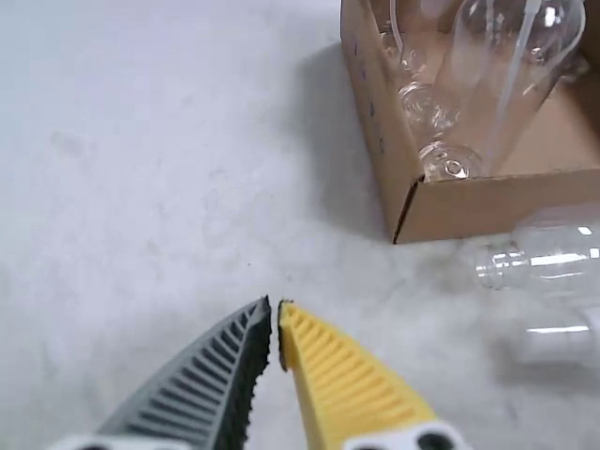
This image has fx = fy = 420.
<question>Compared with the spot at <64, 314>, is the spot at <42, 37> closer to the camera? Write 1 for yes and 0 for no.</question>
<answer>0</answer>
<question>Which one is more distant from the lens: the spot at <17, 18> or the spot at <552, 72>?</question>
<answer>the spot at <17, 18></answer>
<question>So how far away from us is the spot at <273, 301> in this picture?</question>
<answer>18.4 cm</answer>
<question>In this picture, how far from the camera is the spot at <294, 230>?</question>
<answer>20.1 cm</answer>
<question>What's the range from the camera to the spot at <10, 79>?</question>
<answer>25.0 cm</answer>
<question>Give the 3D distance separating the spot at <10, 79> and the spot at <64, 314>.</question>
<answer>15.9 cm</answer>
